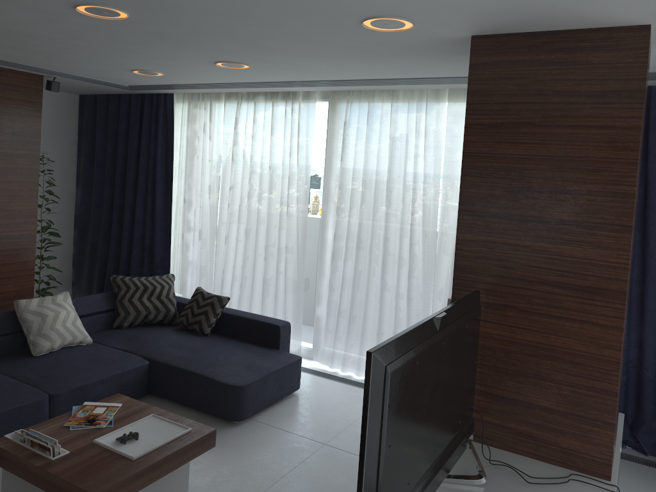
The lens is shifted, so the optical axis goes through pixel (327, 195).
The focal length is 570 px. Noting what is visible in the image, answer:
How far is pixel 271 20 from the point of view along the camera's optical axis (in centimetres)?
282

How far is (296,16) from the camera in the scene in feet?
8.96

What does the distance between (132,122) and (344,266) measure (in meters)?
3.07

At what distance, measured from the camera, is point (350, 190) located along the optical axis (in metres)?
5.15

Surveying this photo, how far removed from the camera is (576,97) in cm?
262

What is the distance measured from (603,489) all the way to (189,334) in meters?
3.42

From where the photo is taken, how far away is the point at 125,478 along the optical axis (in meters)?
2.62

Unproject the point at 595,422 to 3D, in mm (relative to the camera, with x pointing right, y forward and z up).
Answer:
(1222, 2586, -1037)

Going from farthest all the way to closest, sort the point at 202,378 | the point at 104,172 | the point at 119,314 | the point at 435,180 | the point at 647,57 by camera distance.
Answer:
1. the point at 104,172
2. the point at 119,314
3. the point at 435,180
4. the point at 202,378
5. the point at 647,57

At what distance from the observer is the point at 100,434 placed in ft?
9.91

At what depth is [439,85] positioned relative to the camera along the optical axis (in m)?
4.46

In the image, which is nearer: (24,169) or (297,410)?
(297,410)

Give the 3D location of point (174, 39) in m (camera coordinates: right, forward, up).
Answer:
(-0.93, 3.41, 0.94)

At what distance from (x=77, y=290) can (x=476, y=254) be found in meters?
5.67

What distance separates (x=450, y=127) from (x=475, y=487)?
9.46 feet

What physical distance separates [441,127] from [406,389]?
10.3 ft

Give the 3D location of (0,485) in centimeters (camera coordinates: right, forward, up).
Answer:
(-178, 307, -158)

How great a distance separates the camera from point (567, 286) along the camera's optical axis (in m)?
2.64

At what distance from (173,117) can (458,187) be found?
10.6 feet

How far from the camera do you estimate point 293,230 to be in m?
5.48

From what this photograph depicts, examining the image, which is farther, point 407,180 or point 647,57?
point 407,180

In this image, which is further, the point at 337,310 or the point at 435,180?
the point at 337,310

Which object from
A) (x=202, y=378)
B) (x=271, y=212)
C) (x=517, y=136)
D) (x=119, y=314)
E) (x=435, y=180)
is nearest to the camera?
(x=517, y=136)
